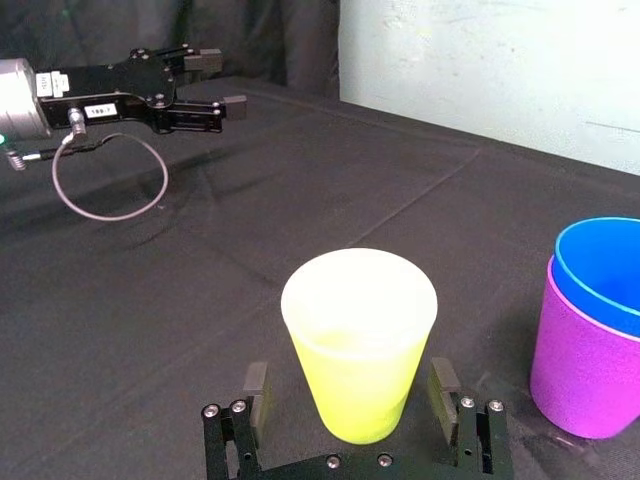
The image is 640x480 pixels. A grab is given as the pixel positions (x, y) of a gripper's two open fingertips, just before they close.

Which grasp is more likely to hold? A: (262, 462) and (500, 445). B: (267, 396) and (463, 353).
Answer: B

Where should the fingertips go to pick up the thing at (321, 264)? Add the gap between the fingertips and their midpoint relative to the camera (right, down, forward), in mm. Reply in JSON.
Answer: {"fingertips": [[265, 340], [453, 341]], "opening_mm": 86, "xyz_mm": [15, 43, 179]}

